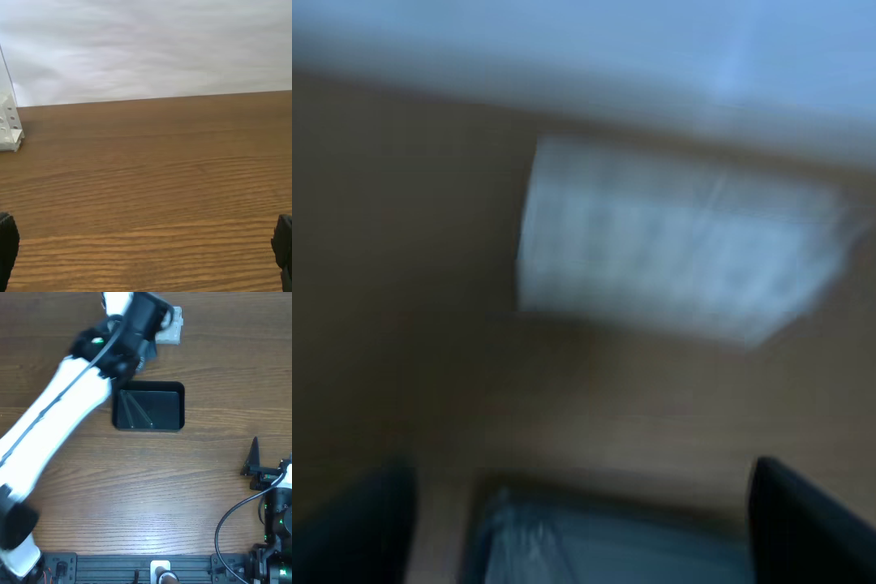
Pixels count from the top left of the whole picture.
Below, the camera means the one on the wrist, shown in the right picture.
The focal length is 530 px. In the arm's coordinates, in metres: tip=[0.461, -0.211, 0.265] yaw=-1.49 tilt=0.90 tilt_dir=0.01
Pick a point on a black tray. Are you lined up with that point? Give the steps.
Black tray: pixel (589, 544)
Where the gripper would land, going straight down: (538, 521)
Error right in the image ≈ 0.034 m
Error up in the image ≈ -0.013 m
Image right, in the arm's axes = (cos(yaw), sin(yaw)) = (cos(-1.49), sin(-1.49)) = (0.081, -0.997)
Image up, in the arm's axes = (-sin(yaw), cos(yaw)) = (0.997, 0.081)
Move = error right × image right + error up × image up = 0.034 × (0.081, -0.997) + (-0.013) × (0.997, 0.081) = (-0.010, -0.035) m
Target = tip + move = (0.461, -0.211) + (-0.010, -0.035) = (0.451, -0.246) m
Distance to move = √((-0.010)² + (-0.035)²) = 0.036 m
Lined up (within 0.02 m)? 0.036 ≥ 0.02, so no
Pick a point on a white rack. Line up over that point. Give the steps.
White rack: pixel (679, 259)
Where the gripper would land, going straight down: (538, 521)
Error right in the image ≈ 0.097 m
Error up in the image ≈ 0.197 m
Image right, in the arm's axes = (cos(yaw), sin(yaw)) = (cos(-1.49), sin(-1.49)) = (0.081, -0.997)
Image up, in the arm's axes = (-sin(yaw), cos(yaw)) = (0.997, 0.081)
Move = error right × image right + error up × image up = 0.097 × (0.081, -0.997) + 0.197 × (0.997, 0.081) = (0.204, -0.081) m
Target = tip + move = (0.461, -0.211) + (0.204, -0.081) = (0.665, -0.292) m
Distance to move = √(0.204² + (-0.081)²) = 0.219 m
Lined up to begin with (within 0.02 m)? 0.219 ≥ 0.02, so no
